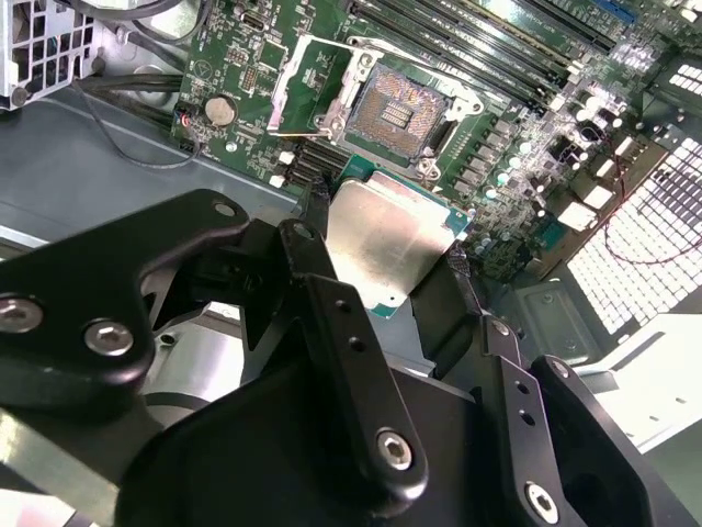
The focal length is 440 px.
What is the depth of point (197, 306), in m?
0.11
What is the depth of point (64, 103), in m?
0.30
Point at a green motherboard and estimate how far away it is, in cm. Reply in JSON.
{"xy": [236, 57], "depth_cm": 28.6}
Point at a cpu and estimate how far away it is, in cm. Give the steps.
Position in the image: (383, 234)
Edge pixels: (339, 187), (428, 270)
Apparent size = √((428 − 339)² + (270 − 187)²) = 122 px
Physical size ≈ 4.1 cm
Depth = focal length × physical size ÷ apparent size = 440 × 4.1 ÷ 122 = 14.8 cm
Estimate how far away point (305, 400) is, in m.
0.07
